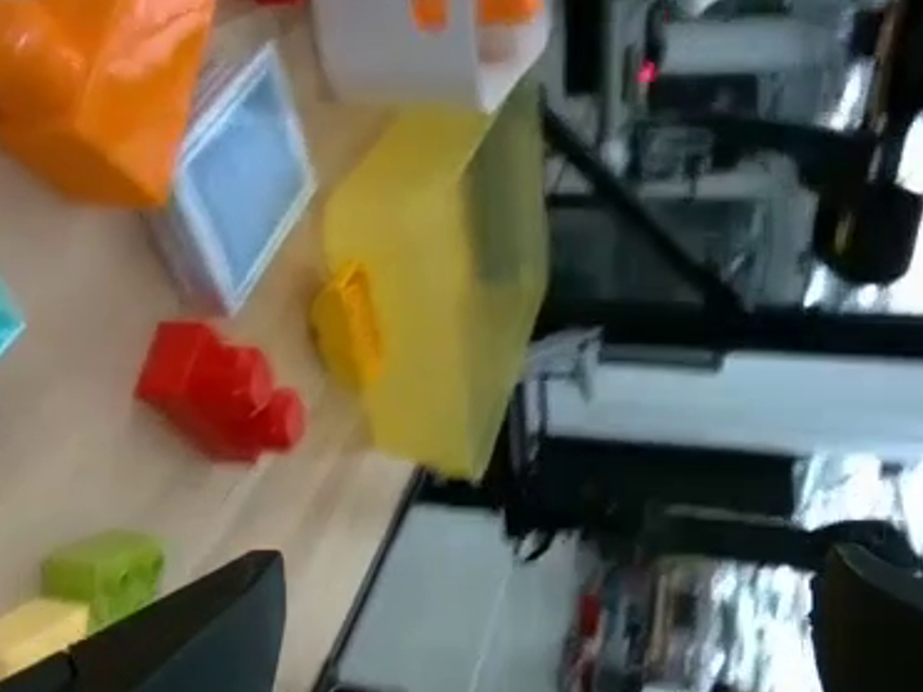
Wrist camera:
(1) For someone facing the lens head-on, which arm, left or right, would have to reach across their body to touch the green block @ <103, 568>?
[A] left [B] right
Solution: A
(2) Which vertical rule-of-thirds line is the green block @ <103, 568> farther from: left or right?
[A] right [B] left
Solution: A
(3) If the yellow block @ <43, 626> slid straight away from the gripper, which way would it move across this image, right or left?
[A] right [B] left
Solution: B
